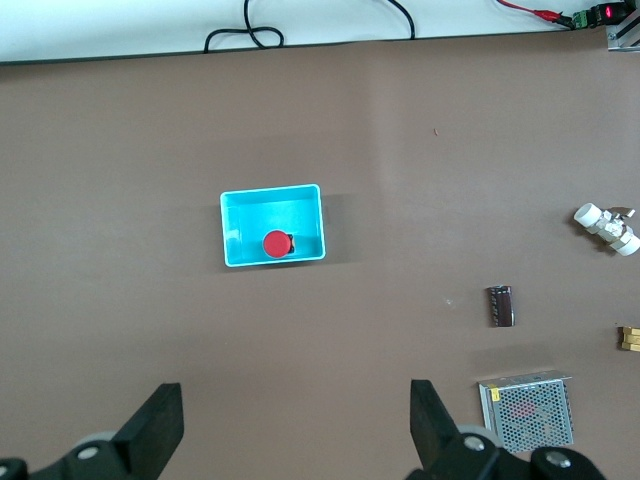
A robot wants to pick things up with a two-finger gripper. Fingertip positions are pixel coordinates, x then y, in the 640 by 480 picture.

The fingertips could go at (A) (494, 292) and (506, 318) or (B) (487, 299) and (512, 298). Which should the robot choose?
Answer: B

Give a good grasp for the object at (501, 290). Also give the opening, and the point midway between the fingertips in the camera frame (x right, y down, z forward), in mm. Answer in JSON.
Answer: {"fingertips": [[486, 305], [514, 304]], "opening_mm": 45, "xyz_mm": [281, 96, 611]}

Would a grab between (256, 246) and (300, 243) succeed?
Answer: Yes

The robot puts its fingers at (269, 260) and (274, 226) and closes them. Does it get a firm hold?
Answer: Yes

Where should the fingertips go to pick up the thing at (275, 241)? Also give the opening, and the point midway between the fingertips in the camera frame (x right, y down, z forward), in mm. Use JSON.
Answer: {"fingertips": [[272, 263], [284, 225]], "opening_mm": 59, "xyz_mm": [-65, 0, 570]}

